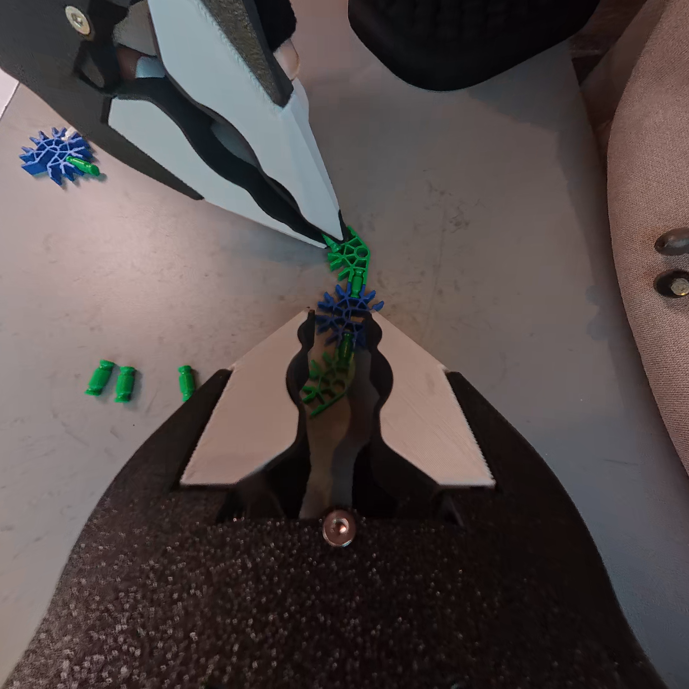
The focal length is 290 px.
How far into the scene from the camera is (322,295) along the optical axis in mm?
162

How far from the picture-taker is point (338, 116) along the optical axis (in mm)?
196

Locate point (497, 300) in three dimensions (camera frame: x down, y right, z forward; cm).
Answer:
(-2.5, 8.7, 16.3)

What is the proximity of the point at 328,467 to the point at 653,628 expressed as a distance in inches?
6.07

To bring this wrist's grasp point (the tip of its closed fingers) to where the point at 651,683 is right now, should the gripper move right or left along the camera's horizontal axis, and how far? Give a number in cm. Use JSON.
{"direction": "right", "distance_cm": 4.2}

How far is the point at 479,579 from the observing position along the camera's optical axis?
46 millimetres

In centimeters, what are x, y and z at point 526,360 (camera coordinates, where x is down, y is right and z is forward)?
(0.9, 9.7, 15.5)

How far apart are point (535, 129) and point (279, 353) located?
233 millimetres

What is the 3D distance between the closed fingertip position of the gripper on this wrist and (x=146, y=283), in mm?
112

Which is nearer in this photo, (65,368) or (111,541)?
(111,541)

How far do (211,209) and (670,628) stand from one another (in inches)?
12.00

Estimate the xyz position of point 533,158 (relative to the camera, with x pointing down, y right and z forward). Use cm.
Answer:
(-12.2, 12.3, 18.9)

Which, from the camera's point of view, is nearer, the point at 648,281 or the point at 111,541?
the point at 111,541

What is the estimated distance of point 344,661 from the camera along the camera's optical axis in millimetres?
38

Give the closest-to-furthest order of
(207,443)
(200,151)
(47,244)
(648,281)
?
(207,443)
(200,151)
(648,281)
(47,244)

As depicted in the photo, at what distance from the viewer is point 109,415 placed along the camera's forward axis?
14.3cm

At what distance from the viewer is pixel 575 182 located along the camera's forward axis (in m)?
0.185

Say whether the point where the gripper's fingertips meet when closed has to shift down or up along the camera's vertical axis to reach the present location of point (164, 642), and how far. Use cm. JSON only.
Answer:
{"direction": "down", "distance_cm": 5.5}

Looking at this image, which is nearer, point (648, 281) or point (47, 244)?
point (648, 281)

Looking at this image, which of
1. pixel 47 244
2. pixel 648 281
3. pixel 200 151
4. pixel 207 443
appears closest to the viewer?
pixel 207 443

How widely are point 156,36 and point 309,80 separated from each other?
14.8 cm

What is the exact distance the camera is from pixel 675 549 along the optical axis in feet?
0.433

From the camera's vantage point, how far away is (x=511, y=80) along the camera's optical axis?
20.7 centimetres

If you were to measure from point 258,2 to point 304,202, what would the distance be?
6.1 cm

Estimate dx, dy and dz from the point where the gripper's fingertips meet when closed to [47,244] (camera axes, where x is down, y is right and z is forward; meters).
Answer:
(-0.043, -0.170, 0.013)

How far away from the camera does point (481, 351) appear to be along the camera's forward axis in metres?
0.155

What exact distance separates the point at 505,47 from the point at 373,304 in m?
0.206
